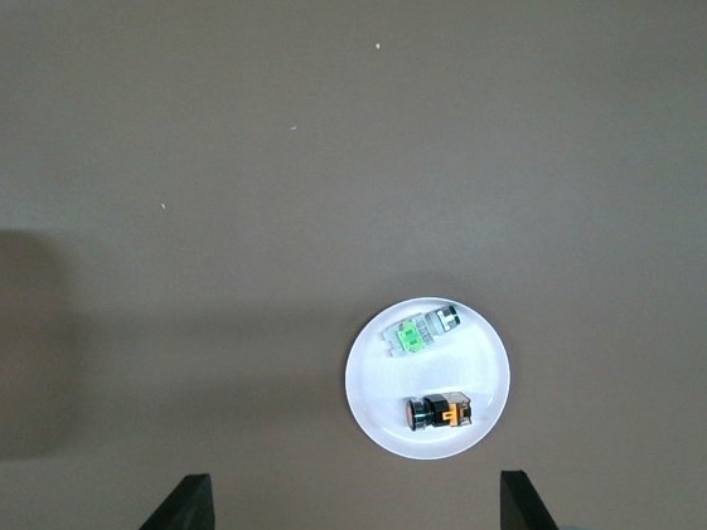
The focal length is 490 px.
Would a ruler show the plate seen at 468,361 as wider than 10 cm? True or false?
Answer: true
